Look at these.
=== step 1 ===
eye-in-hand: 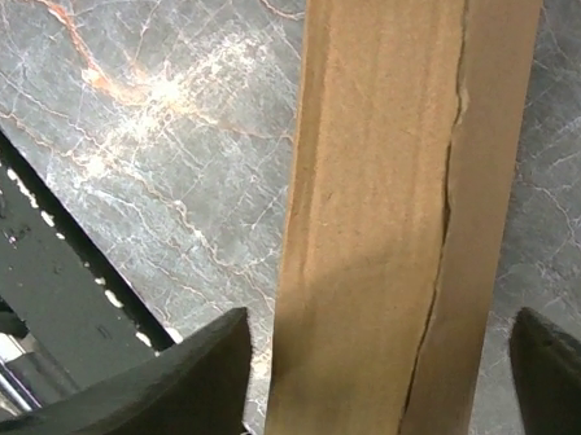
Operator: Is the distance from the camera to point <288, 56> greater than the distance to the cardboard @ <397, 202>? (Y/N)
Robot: Y
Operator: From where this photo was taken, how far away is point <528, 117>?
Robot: approx. 206 millimetres
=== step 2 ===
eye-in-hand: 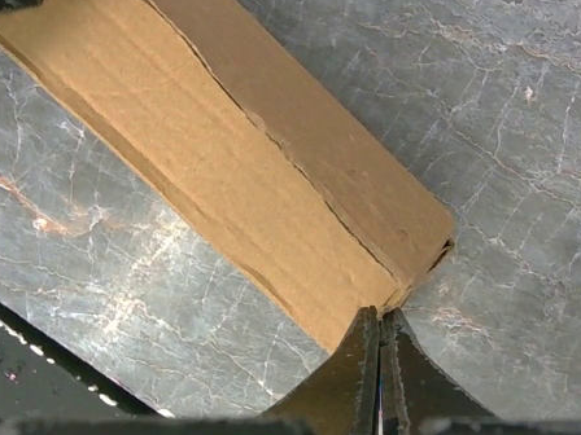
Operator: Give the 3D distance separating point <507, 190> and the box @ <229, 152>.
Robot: approx. 138 millimetres
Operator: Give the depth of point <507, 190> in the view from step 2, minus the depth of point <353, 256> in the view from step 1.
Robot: 121 millimetres
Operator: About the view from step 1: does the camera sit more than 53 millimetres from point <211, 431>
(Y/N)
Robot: Y
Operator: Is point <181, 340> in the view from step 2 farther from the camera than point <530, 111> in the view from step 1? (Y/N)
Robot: Y
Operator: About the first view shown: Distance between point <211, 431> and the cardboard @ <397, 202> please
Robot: approx. 60 millimetres
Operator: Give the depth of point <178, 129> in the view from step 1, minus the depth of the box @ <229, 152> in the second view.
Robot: 58 millimetres
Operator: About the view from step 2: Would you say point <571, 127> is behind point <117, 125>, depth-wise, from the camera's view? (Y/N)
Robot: Y
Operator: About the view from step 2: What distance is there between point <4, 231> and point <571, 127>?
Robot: approx. 269 millimetres
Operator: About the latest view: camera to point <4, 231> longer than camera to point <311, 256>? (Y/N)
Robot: Y
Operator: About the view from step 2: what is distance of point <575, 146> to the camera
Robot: approx. 242 millimetres
